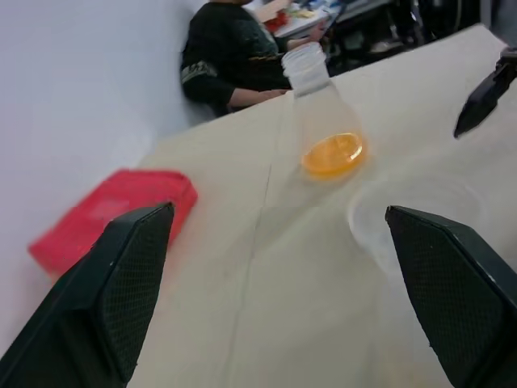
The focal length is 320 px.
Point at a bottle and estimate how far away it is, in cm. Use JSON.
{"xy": [327, 137], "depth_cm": 42.5}
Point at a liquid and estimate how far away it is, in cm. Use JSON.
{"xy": [340, 153], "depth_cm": 44.6}
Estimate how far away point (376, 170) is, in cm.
41.7
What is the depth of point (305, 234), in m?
0.383
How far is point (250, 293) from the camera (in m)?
0.346
